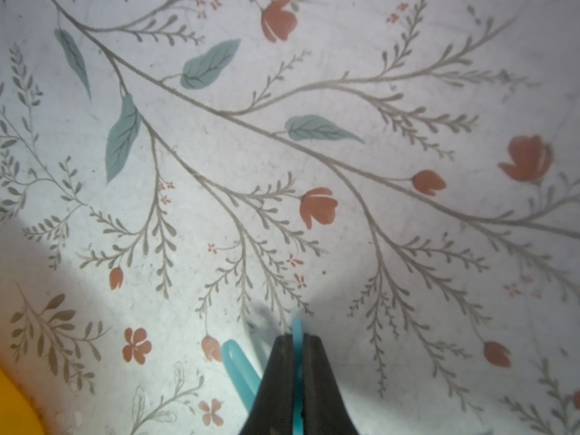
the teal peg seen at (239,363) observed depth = 105 mm.
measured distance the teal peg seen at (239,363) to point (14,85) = 178 mm.
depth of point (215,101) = 108 mm.
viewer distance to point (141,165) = 116 mm.
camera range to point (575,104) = 79 mm.
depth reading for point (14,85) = 133 mm.
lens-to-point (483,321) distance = 86 mm.
